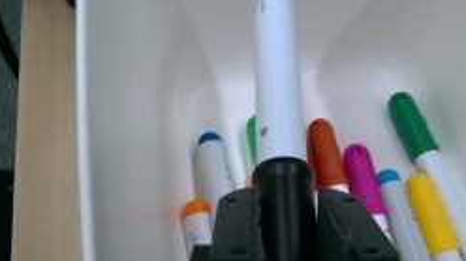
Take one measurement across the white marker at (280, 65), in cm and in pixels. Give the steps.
Real size ≈ 1.4 cm
Endpoints: (256, 67), (297, 65)
Size in pixels = √((297 − 256)² + (67 − 65)²) = 41 px
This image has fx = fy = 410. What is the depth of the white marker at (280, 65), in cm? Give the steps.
Depth = focal length × real size ÷ size in pixels = 410 × 1.4 ÷ 41 = 14.0 cm
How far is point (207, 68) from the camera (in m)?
0.250
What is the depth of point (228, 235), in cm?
8.2
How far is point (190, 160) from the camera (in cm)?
23.7
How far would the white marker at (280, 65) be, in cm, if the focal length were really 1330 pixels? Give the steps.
Depth = focal length × real size ÷ size in pixels = 1330 × 1.4 ÷ 41 = 45.4 cm
